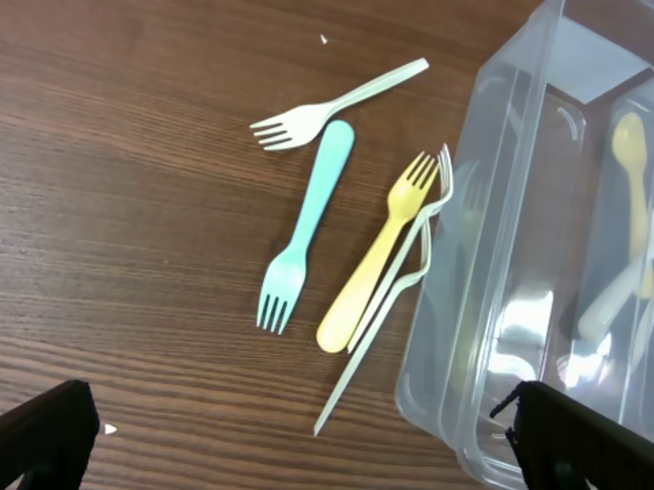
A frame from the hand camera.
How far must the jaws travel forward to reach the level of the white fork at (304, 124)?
Around 25.0 cm
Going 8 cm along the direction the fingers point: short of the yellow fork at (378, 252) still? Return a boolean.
True
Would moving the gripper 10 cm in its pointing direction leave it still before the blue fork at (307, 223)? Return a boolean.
True
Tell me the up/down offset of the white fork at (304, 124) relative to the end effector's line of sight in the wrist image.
Up by 1.1 cm
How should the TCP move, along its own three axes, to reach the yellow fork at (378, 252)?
Right by 5.0 cm; down by 6.7 cm; forward by 20.3 cm
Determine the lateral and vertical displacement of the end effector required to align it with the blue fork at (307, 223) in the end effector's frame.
Right by 0.1 cm; down by 4.6 cm
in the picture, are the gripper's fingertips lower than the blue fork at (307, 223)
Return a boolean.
True
